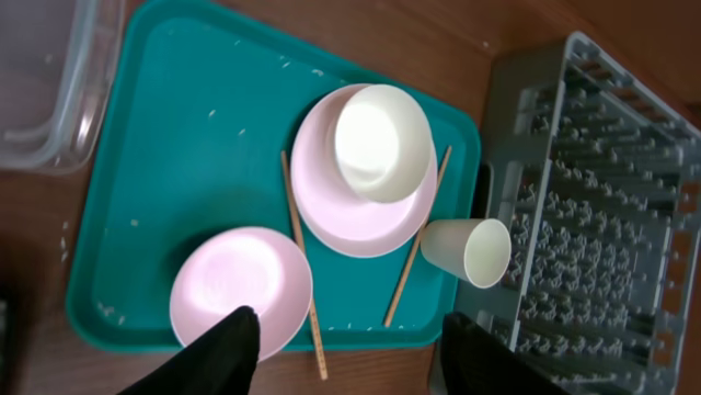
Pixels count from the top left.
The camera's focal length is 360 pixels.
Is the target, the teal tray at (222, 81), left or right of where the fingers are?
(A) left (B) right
A
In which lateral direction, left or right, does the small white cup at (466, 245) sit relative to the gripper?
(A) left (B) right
B
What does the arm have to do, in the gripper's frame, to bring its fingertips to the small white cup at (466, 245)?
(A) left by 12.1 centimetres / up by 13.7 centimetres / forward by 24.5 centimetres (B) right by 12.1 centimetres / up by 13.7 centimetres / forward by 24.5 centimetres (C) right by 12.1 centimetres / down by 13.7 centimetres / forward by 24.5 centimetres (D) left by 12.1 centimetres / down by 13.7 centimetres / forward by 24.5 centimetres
C
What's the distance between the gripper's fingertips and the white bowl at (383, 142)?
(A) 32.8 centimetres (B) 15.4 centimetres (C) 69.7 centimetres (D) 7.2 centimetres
A
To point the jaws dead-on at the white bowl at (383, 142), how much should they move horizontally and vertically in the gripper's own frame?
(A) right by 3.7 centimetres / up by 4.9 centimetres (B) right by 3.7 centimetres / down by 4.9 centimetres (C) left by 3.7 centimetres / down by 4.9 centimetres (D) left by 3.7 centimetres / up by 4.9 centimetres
B
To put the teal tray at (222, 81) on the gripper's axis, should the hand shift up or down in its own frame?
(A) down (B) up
B
